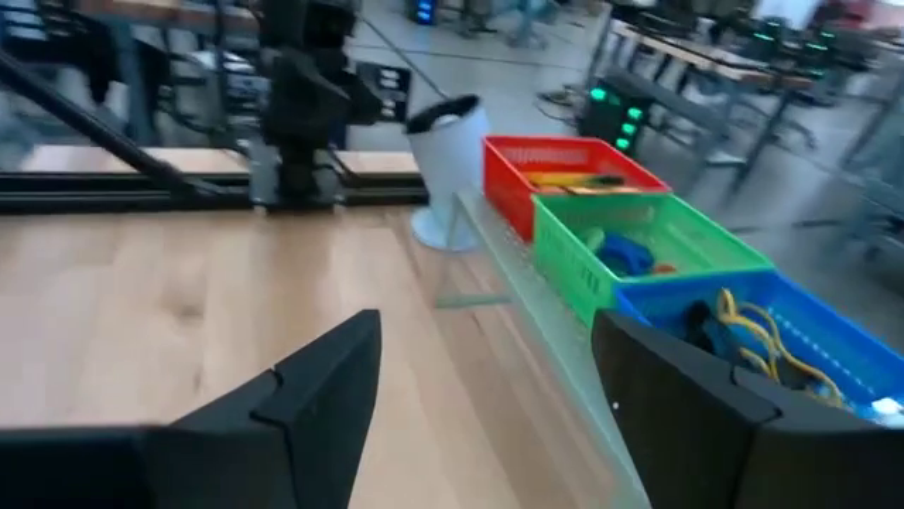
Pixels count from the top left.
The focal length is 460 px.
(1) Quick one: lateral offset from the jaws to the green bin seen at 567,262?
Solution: For the green bin seen at 567,262: 0.074 m right.
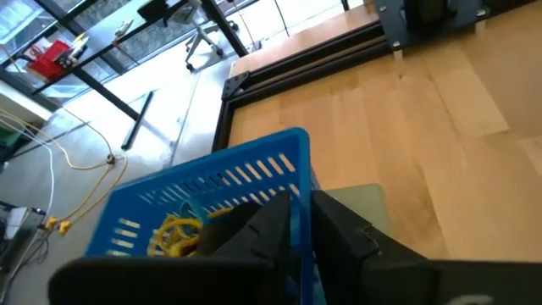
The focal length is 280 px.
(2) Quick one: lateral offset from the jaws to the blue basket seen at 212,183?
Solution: For the blue basket seen at 212,183: 0.048 m left.
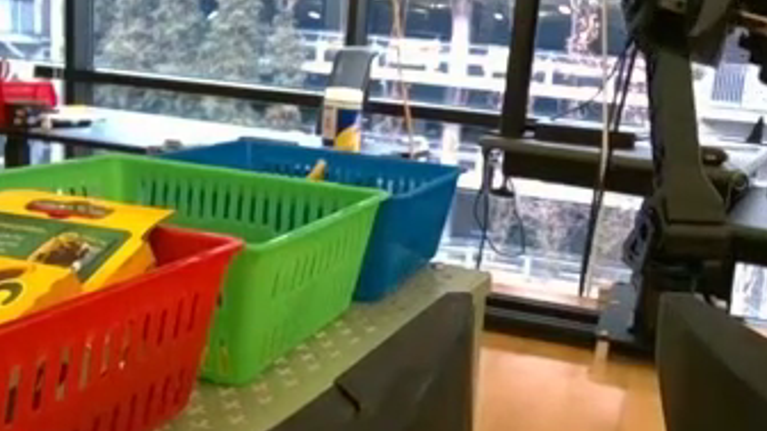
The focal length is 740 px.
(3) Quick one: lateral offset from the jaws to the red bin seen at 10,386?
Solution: For the red bin seen at 10,386: 0.118 m left.
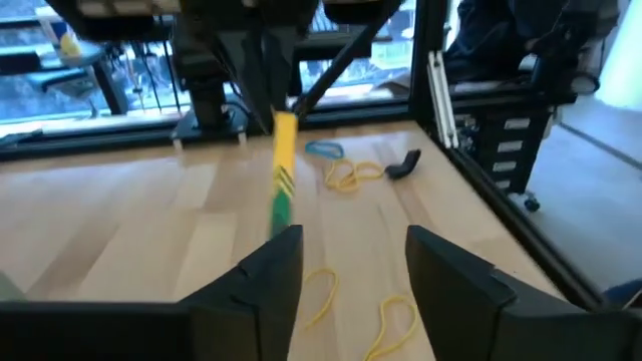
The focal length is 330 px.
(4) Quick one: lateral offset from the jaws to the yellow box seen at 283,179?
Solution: For the yellow box seen at 283,179: 0.030 m left.
